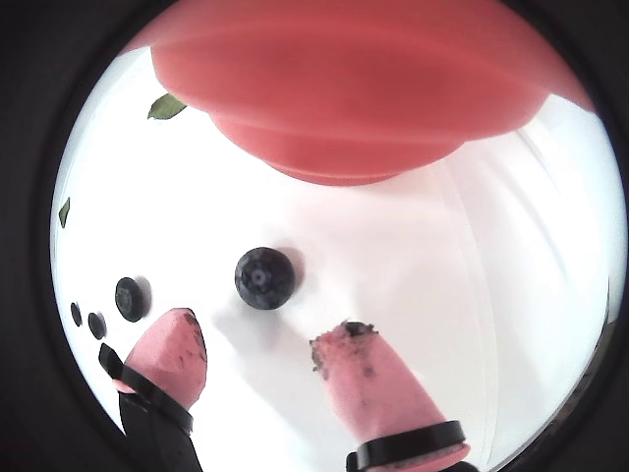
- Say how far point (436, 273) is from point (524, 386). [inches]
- 1.7 in
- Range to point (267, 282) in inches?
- 5.3 in
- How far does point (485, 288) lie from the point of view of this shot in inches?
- 4.4 in
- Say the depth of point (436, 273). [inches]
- 4.6 in
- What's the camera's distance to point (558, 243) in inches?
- 4.1 in
